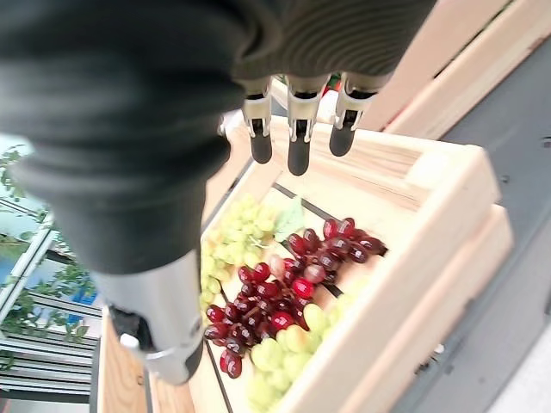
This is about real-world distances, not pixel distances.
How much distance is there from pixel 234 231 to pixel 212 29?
423 millimetres

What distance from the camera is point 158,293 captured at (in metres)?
0.068

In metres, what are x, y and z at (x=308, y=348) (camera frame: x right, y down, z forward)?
(0.043, 0.119, 0.252)

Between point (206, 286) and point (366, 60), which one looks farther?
point (206, 286)

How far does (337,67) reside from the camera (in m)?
0.083

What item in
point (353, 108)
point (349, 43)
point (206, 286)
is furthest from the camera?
point (206, 286)

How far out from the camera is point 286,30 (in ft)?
0.206

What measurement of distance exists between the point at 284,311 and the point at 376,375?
0.125m

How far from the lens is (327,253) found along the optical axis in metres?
0.305

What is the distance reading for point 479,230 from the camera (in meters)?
0.192

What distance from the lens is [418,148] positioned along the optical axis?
19.5cm

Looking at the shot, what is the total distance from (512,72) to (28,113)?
0.461 m

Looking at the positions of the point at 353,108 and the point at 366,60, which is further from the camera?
the point at 353,108

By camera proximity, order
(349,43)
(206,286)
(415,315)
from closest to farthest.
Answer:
(349,43) → (415,315) → (206,286)

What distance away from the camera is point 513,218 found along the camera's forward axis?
9.54 inches

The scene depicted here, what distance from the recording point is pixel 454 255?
0.188m

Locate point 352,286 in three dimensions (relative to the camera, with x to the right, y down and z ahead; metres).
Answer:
(0.096, 0.072, 0.291)

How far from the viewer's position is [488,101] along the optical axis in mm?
325

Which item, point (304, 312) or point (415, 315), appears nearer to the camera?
point (415, 315)

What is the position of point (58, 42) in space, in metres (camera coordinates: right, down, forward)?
(-0.028, -0.025, 0.038)

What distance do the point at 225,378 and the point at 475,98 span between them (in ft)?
1.558

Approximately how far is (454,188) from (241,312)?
0.259 m

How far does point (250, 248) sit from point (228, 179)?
0.174 m
